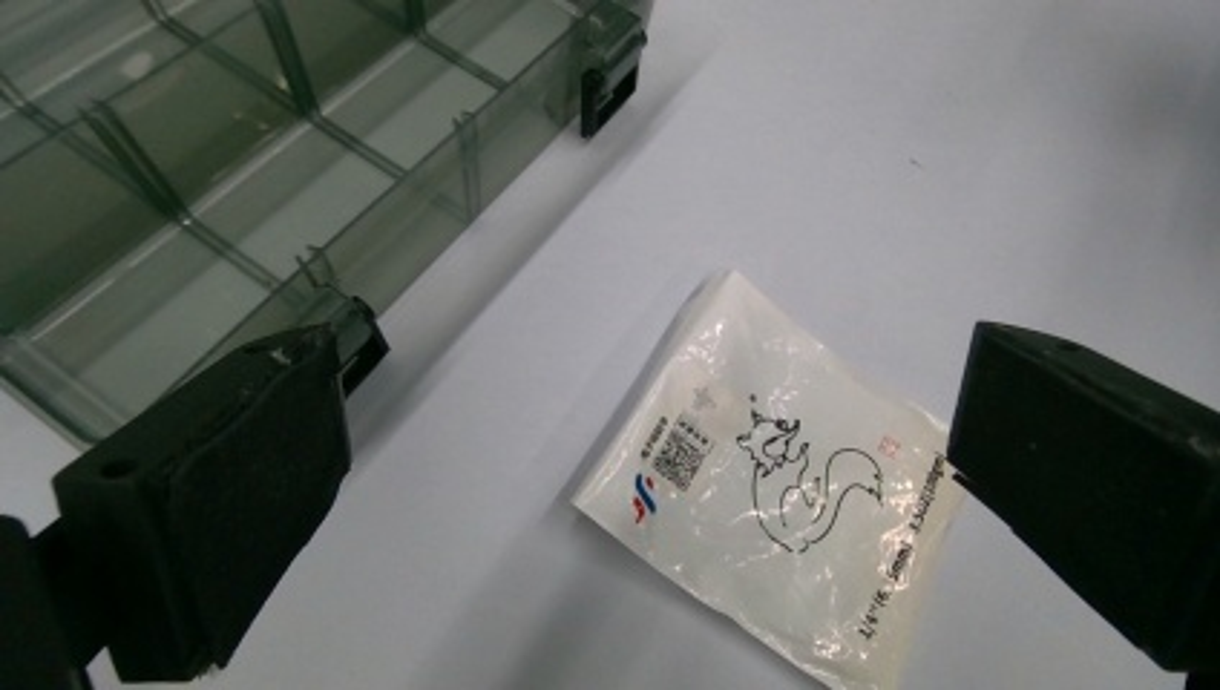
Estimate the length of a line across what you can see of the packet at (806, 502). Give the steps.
Real span ≈ 8.4 cm
Opposite edges: (643, 382), (921, 586)
Apparent span = √((921 - 643)² + (586 - 382)²) = 345 px
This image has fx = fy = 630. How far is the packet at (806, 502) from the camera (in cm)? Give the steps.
Depth = focal length × real span / apparent span = 630 × 8.4 / 345 = 15.3 cm
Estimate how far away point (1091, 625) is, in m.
0.159
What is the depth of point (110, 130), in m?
0.139
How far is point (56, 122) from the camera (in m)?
0.175
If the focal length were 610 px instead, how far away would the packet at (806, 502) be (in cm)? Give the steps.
Depth = focal length × real span / apparent span = 610 × 8.4 / 345 = 14.9 cm
